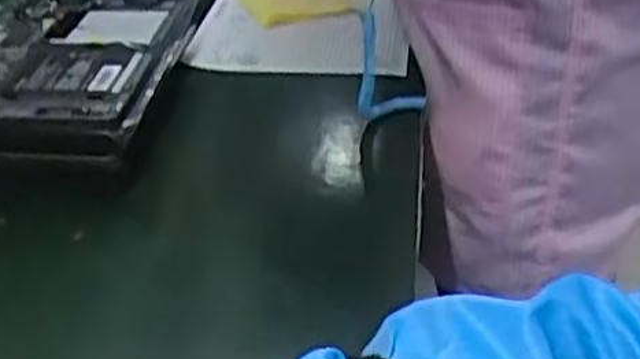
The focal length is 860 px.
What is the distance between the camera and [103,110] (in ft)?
1.866

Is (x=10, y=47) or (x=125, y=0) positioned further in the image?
(x=125, y=0)

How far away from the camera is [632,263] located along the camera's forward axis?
0.796 meters

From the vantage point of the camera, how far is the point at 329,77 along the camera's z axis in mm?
742

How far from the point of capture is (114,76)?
0.609 m

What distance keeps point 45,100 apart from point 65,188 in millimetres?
62

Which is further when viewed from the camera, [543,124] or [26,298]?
[543,124]

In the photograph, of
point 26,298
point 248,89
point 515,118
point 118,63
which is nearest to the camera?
point 26,298

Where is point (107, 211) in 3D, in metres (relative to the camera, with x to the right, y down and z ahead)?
(-0.141, 0.021, 0.569)

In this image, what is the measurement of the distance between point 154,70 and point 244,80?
0.132 metres

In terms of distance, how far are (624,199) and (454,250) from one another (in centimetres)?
15.6

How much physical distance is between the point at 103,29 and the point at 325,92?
196mm

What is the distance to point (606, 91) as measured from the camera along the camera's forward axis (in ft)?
2.289

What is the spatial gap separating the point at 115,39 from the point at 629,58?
0.398m

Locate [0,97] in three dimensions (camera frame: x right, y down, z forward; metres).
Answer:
(-0.220, -0.056, 0.589)

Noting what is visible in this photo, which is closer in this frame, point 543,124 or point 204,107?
point 543,124

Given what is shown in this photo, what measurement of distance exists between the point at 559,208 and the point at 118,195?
0.375m

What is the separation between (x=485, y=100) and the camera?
2.212 feet

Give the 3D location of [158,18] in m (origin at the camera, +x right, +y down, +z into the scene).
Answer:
(-0.134, -0.133, 0.713)

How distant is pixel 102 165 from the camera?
0.574 meters

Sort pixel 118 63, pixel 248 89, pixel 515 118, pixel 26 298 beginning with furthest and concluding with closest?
pixel 248 89 > pixel 515 118 > pixel 118 63 > pixel 26 298

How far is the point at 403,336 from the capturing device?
36.7 cm

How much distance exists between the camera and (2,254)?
0.540 meters
